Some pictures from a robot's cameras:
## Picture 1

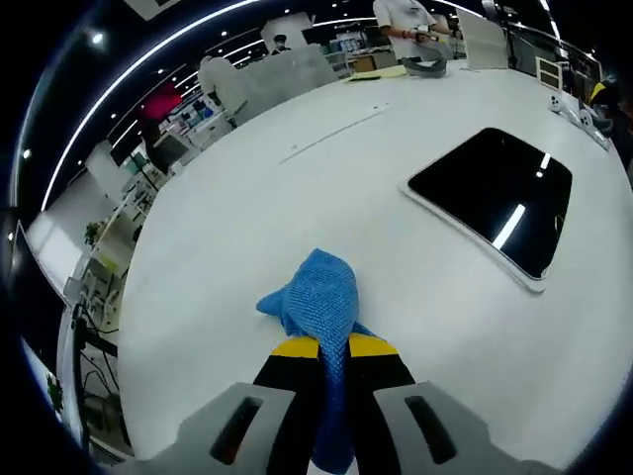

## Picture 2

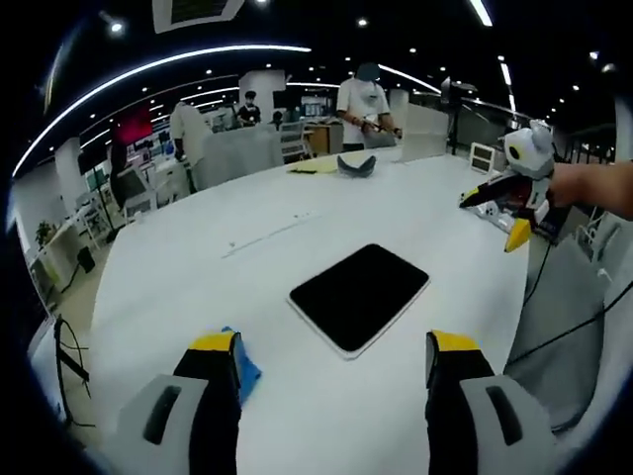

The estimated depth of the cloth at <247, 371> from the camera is 23 centimeters.
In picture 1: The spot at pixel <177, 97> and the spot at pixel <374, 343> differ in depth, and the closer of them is the spot at pixel <374, 343>.
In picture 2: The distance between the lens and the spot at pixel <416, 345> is 27 centimeters.
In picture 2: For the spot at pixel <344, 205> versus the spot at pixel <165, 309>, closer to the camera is the spot at pixel <165, 309>.
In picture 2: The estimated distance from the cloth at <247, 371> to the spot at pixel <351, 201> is 57 centimeters.
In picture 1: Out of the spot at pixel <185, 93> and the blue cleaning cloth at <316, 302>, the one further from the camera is the spot at pixel <185, 93>.
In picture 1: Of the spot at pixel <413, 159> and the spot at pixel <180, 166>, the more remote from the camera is the spot at pixel <180, 166>.
